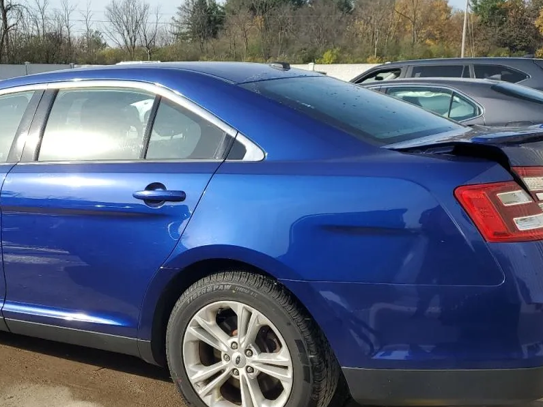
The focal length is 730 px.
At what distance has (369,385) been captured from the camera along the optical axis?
2892mm

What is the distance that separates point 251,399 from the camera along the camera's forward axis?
315 centimetres

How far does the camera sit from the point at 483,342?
2.73 metres

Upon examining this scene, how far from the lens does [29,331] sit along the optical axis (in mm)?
3809

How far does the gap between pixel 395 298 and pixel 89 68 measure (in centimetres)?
219

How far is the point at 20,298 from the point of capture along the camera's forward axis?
12.4 feet

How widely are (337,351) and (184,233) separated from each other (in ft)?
2.74

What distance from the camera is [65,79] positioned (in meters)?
3.88

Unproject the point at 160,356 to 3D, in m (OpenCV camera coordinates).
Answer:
(-0.54, 0.75, 3.48)

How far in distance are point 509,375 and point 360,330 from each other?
1.83 feet

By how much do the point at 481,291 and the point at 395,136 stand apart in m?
0.89

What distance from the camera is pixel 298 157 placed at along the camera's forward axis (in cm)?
309

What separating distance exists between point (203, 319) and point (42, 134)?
1414mm

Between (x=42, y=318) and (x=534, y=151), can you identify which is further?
(x=42, y=318)

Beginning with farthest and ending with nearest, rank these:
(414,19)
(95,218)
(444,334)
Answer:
1. (414,19)
2. (95,218)
3. (444,334)

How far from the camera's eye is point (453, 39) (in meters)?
68.3

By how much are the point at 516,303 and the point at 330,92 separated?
4.99 feet

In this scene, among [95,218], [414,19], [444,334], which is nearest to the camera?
[444,334]

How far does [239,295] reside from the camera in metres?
3.06

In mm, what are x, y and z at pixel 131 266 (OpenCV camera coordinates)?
(-653, 294, 3338)

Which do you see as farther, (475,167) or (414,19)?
(414,19)

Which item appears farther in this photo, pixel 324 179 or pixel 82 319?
pixel 82 319

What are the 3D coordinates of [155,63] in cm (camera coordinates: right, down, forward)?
(-63, -75, 392)
